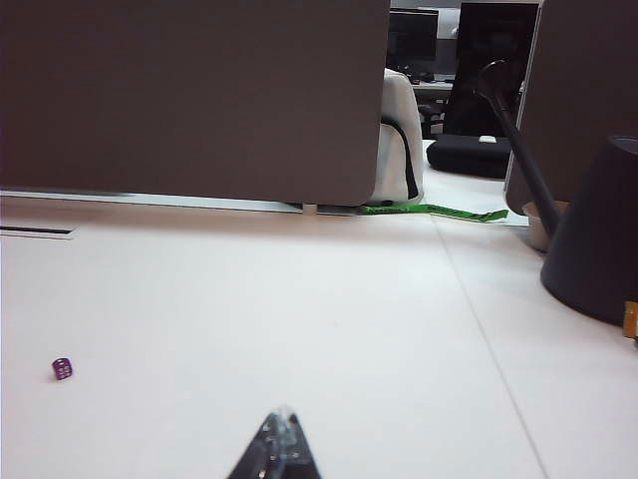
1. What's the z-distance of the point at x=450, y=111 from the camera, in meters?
Around 2.662 m.
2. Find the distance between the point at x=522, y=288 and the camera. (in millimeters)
Around 530 mm.
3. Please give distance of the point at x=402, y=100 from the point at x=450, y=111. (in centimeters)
It comes to 210.7 cm.
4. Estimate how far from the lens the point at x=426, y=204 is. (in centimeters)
It's about 77.0 cm away.
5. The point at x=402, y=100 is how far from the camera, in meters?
0.716 m from the camera.
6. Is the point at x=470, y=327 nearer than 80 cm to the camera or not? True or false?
true
